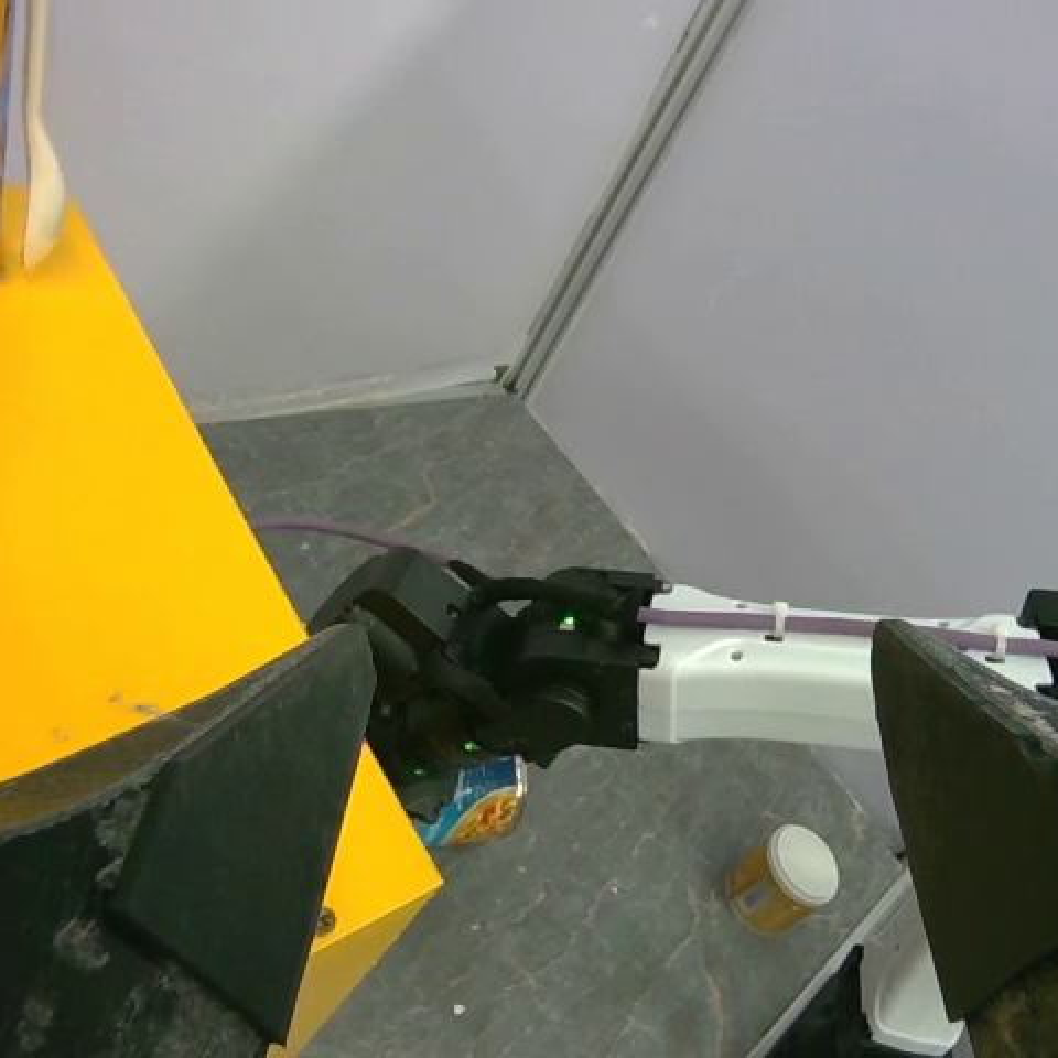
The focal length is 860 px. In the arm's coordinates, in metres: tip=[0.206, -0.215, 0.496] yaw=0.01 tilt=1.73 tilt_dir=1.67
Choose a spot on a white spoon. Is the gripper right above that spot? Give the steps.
White spoon: pixel (47, 208)
Going straight down, the gripper lands at: (372, 956)
Gap right in the picture ≈ -0.182 m
Gap up in the picture ≈ 0.211 m
Picture right, in the arm's axes = (cos(yaw), sin(yaw)) = (cos(0.01), sin(0.01)) = (1.000, 0.010)
Picture up, in the arm's axes = (-sin(yaw), cos(yaw)) = (-0.010, 1.000)
Move = gap right · picture right + gap up · picture up = -0.182 · (1.000, 0.010) + 0.211 · (-0.010, 1.000) = (-0.184, 0.209) m
Target = tip + move = (0.206, -0.215) + (-0.184, 0.209) = (0.022, -0.006) m
Distance to move = √((-0.184)² + 0.209²) = 0.278 m
Lined up (within 0.02 m)? 0.278 ≥ 0.02, so no
